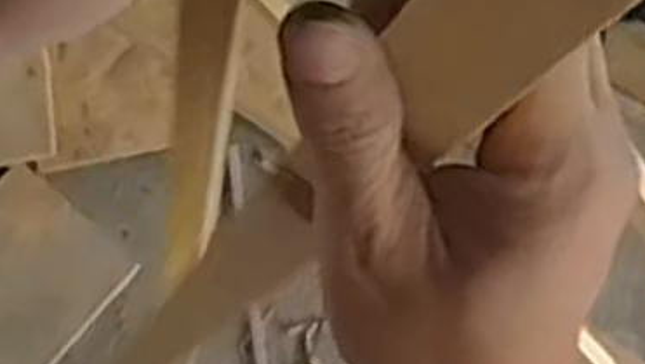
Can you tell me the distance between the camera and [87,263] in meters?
1.508

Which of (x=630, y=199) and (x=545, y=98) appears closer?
(x=545, y=98)

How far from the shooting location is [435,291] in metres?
0.260

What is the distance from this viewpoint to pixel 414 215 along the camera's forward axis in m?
0.261

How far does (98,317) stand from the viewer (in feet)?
4.908

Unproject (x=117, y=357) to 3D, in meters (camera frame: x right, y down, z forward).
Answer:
(-0.255, 0.218, 1.483)

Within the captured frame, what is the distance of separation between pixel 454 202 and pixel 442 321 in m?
0.026

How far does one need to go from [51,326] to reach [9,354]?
63mm

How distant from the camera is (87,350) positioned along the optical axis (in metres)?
1.487

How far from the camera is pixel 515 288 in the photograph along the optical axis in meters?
0.262

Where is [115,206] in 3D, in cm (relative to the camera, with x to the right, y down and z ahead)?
(-26.2, 3.1, 150.9)

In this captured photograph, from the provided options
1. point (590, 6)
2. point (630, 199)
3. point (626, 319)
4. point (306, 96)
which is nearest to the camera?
point (590, 6)

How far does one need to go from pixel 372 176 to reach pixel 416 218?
0.015 meters

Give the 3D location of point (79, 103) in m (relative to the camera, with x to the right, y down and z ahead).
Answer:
(-0.313, -0.101, 1.525)

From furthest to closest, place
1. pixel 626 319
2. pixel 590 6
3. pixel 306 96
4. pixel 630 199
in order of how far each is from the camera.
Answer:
pixel 626 319
pixel 630 199
pixel 306 96
pixel 590 6

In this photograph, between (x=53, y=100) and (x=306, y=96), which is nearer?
(x=306, y=96)

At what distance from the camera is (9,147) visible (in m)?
1.537

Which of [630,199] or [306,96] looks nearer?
[306,96]

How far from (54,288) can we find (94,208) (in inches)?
4.42

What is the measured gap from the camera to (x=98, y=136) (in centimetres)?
152.5

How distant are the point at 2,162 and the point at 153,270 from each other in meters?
0.250

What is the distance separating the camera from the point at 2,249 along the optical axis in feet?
5.001

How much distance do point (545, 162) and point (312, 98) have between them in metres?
0.051
